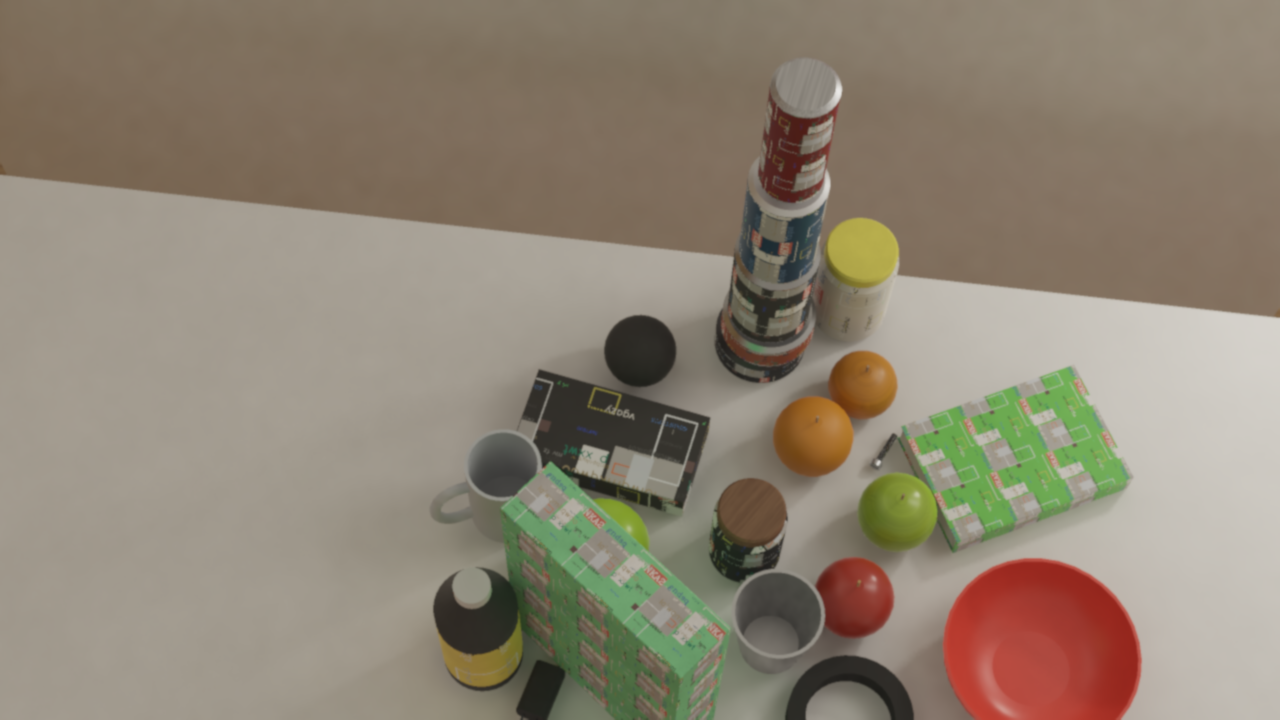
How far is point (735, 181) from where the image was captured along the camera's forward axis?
2.155m

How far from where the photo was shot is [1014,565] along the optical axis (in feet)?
5.649

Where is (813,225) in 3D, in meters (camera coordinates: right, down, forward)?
(0.141, -0.109, 1.609)

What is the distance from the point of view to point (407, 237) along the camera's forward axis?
1.907 meters

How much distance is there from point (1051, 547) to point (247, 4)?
93.5 cm

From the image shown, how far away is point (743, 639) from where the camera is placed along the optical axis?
1.652m

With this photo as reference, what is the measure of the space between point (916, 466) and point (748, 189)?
35.3cm

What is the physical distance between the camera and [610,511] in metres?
1.712

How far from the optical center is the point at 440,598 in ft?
5.282

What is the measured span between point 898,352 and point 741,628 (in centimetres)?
32.0

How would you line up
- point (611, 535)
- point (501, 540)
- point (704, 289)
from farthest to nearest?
point (704, 289) > point (501, 540) > point (611, 535)

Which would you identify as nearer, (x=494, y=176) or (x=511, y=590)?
(x=511, y=590)

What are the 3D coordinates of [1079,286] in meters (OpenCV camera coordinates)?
(0.503, -0.084, 2.274)

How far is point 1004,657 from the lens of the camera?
68.22 inches

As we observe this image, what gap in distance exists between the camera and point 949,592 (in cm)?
176.2

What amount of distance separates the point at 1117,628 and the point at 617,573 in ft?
1.631

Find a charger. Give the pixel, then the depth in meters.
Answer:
[540,691], 1.691 meters

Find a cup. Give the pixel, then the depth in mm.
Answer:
[776, 619], 1744 mm
